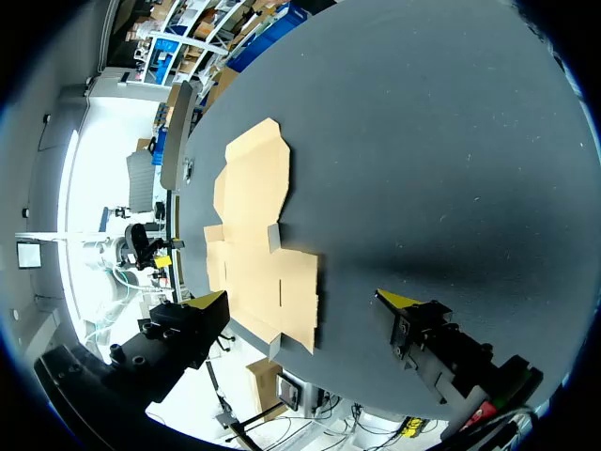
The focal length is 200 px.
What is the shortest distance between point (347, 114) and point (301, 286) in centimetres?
22.6

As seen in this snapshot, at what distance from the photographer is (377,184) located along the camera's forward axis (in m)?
0.189

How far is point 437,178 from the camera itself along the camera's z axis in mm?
146

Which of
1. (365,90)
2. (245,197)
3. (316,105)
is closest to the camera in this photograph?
(365,90)

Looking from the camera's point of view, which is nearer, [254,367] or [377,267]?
[377,267]

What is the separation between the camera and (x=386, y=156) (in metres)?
0.180

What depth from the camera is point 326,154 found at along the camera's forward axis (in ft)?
0.762

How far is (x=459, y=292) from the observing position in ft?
0.421

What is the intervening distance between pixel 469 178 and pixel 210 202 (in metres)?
0.537

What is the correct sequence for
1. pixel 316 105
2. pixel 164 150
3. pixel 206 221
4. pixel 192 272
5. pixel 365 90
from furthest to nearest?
pixel 164 150
pixel 192 272
pixel 206 221
pixel 316 105
pixel 365 90

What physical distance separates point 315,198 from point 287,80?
0.767 ft

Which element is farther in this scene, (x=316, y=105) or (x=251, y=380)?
(x=251, y=380)

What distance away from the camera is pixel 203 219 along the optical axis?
20.96 inches

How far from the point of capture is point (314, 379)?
0.243 meters

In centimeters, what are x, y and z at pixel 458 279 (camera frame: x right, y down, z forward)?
(13.9, 4.8, 13.1)

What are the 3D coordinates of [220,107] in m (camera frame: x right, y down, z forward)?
(-0.257, -0.368, 0.499)

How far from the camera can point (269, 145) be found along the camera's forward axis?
1.025ft

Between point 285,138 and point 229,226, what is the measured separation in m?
0.221

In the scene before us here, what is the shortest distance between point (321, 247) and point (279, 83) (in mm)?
309

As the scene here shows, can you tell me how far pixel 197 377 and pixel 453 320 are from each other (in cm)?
476.1

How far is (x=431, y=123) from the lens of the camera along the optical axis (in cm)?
14.3

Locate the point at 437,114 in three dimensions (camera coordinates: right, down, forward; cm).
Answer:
(13.1, -10.9, 13.7)
